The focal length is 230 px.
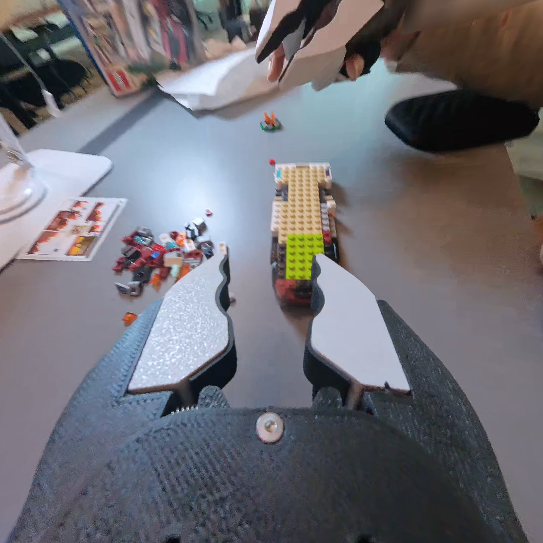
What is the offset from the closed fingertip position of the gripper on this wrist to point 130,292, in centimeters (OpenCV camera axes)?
(-13.0, 2.8, 6.8)

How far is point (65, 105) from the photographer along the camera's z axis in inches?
66.00

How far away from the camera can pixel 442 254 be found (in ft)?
0.705

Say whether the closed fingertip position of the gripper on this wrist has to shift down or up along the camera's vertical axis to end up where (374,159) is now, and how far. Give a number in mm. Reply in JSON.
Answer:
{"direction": "up", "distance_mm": 139}

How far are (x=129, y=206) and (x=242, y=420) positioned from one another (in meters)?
0.311

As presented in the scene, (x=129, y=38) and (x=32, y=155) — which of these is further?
(x=129, y=38)

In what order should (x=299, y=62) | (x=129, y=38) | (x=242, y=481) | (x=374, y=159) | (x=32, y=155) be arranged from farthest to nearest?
(x=129, y=38) → (x=32, y=155) → (x=374, y=159) → (x=299, y=62) → (x=242, y=481)

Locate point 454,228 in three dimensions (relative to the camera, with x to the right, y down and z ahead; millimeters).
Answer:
(185, -43, 230)

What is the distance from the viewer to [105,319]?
0.202 metres

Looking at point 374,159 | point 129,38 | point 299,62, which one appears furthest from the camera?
point 129,38

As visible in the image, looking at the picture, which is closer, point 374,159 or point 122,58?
point 374,159

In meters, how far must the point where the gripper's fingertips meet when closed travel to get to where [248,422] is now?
0.103

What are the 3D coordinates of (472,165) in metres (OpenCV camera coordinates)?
(0.248, -0.130, 0.281)

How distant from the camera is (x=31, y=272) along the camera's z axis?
0.774 feet

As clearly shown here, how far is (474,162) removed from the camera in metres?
0.283

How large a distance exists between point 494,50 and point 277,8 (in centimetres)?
24.9

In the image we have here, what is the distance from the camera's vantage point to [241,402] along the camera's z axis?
0.160m

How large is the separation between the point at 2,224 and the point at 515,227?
0.568 metres

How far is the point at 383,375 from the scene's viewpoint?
65 millimetres

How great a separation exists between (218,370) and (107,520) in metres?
0.036

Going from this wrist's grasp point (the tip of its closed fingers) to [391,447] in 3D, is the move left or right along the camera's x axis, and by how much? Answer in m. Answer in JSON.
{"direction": "right", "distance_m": 0.025}

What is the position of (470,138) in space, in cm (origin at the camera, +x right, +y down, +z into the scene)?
(25.2, -16.9, 28.9)

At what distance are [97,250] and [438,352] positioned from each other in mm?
334

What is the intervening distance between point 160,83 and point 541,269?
659mm

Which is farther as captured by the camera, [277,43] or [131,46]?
[131,46]

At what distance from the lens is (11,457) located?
151 mm

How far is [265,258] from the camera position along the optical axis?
0.227 metres
